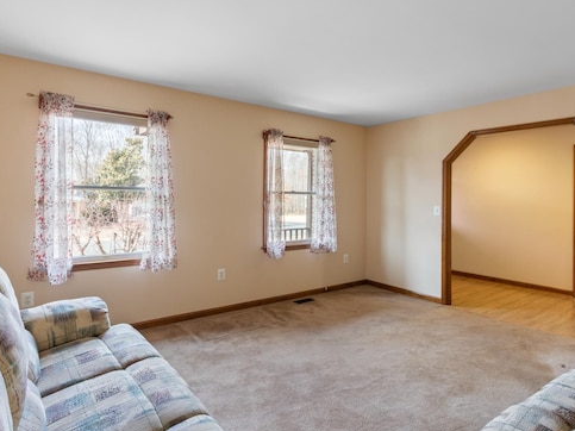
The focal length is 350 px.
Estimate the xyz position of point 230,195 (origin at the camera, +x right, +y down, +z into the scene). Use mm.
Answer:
(-668, -233, 4037)

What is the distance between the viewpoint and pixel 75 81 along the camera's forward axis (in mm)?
3032

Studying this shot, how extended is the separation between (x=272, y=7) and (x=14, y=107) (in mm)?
2300

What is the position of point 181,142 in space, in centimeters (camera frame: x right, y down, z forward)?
(-112, -78, 363)

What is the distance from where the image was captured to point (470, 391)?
8.18ft

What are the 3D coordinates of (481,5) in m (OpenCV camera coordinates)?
(1.15, -1.25, 2.08)

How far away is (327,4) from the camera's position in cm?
205

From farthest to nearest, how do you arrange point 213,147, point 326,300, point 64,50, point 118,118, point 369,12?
1. point 326,300
2. point 213,147
3. point 118,118
4. point 64,50
5. point 369,12

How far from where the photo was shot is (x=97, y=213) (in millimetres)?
3241

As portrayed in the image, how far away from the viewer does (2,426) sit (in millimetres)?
761

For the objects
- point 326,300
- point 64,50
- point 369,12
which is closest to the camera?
point 369,12

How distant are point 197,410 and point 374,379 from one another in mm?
1608

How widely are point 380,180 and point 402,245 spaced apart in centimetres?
103

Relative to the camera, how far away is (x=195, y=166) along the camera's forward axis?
3743 mm

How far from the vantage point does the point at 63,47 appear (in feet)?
8.47

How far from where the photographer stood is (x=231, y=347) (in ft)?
10.3

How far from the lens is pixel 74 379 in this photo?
1635 millimetres

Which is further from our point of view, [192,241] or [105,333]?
[192,241]

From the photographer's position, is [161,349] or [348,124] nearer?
[161,349]

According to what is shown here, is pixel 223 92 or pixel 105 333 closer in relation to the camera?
pixel 105 333

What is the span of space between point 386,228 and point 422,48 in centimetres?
305

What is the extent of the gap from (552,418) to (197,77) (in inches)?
132

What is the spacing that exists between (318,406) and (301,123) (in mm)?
3439
